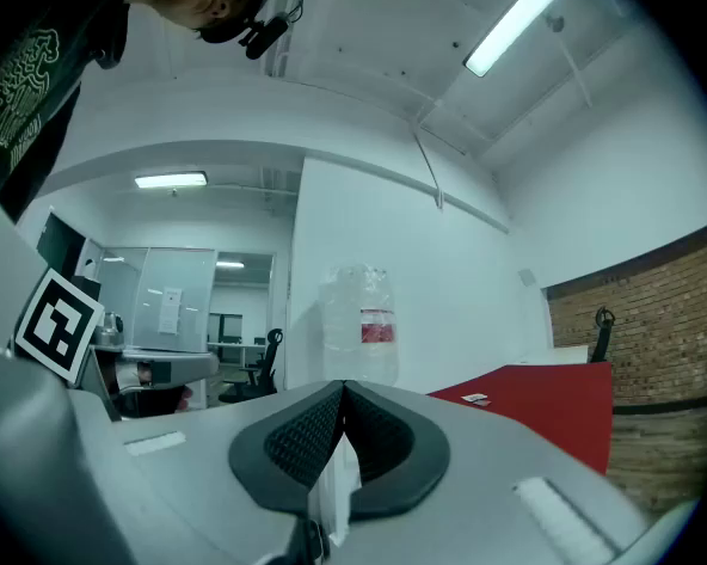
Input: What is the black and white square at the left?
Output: It is a printed square marker with a blocky black and white pattern.
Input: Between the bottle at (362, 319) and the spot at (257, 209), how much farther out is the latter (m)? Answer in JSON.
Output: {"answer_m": 1.96}
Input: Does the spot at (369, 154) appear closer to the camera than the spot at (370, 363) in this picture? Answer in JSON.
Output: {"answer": false}
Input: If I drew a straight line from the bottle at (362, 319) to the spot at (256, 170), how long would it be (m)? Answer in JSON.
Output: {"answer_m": 2.55}
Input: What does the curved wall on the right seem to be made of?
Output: Brick, with a wooden lower part.
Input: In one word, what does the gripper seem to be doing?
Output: Grasping
